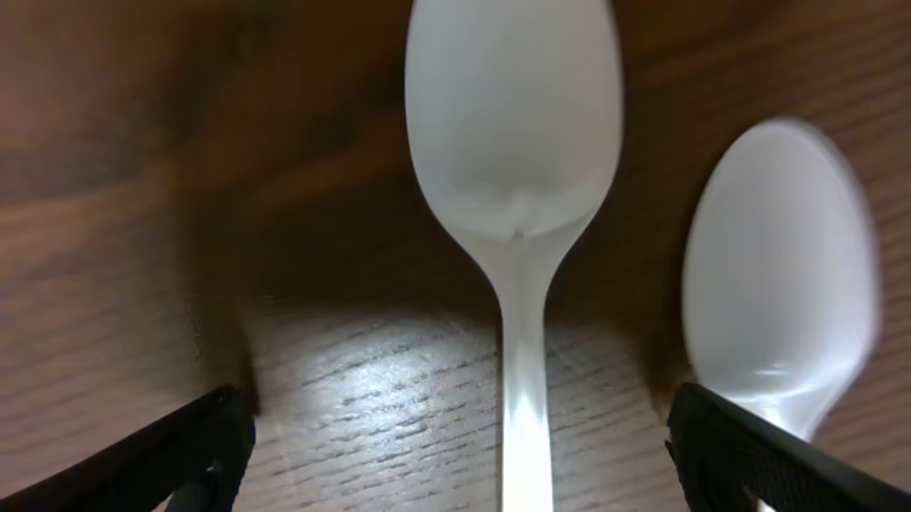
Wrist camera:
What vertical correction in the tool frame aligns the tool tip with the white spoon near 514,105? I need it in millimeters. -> 61 millimeters up
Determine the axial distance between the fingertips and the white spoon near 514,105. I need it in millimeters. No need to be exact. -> about 15 millimeters
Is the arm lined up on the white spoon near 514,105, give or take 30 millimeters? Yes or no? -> no
